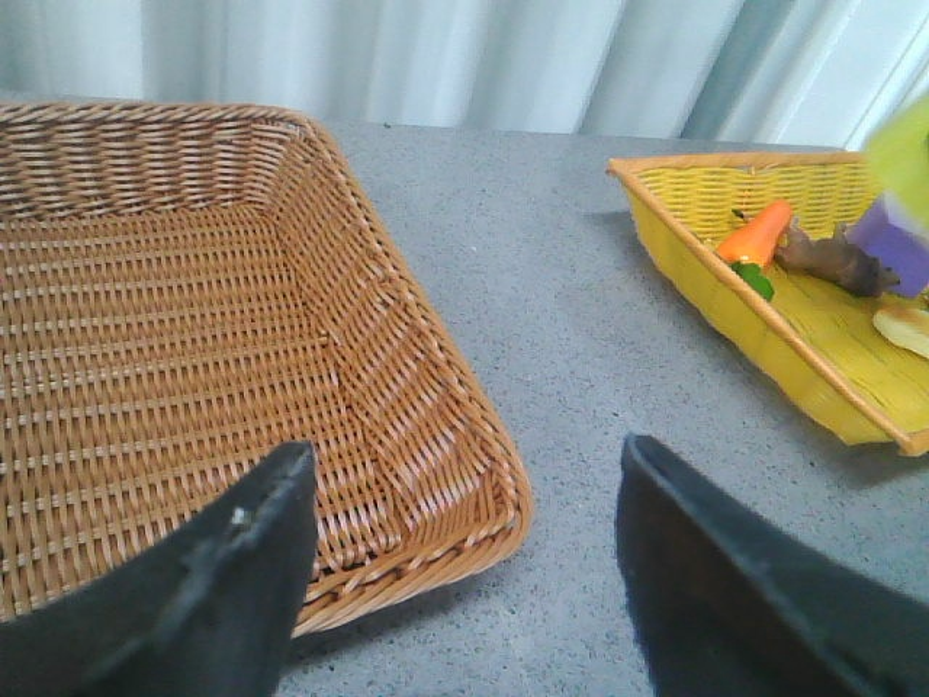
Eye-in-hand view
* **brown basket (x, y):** column 434, row 376
